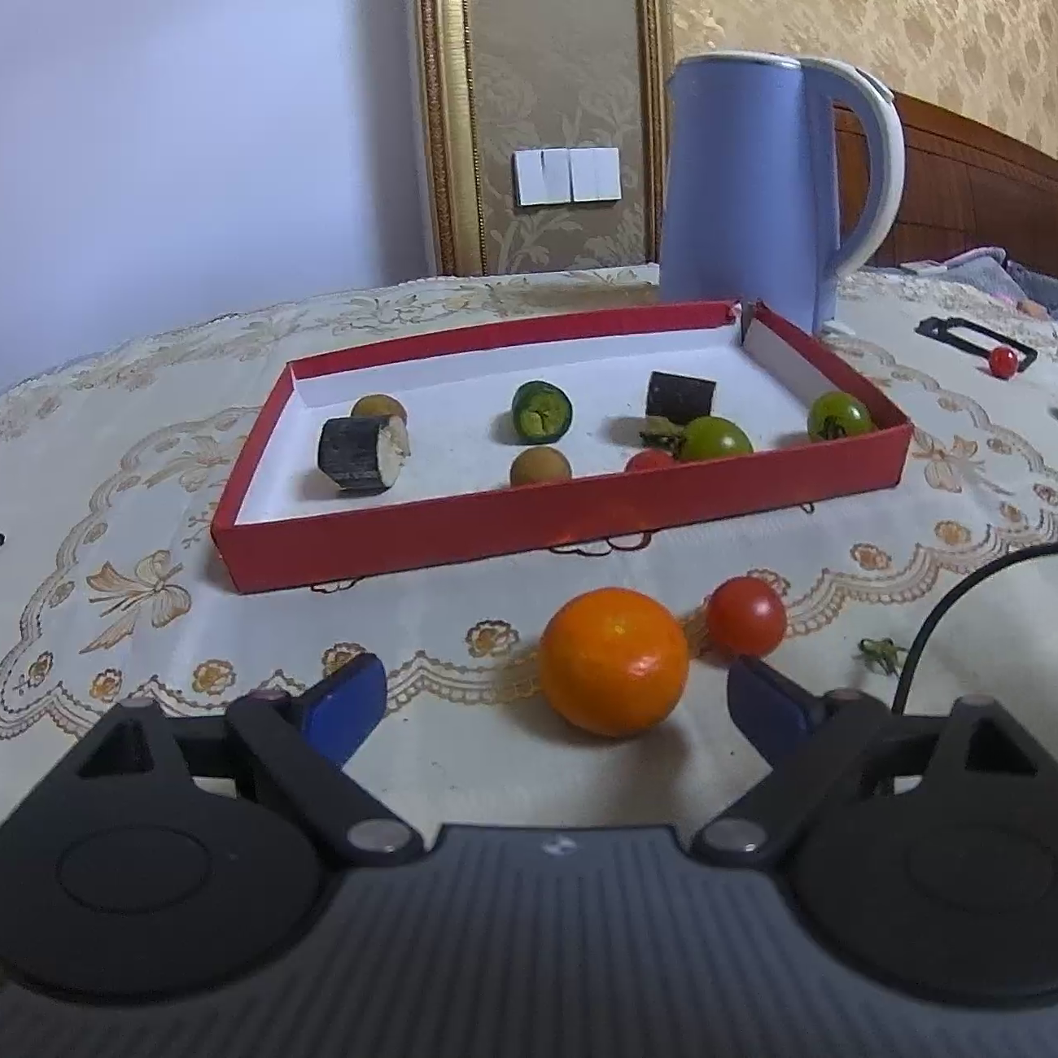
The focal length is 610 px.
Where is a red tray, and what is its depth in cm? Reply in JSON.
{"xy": [561, 521], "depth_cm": 23.7}
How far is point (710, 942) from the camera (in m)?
0.045
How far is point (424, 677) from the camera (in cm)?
19.3
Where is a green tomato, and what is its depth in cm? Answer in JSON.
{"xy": [715, 439], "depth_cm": 25.6}
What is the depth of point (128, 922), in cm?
3.8
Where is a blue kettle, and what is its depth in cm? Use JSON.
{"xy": [749, 179], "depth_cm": 37.2}
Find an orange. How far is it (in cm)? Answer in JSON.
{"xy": [614, 662], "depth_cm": 15.8}
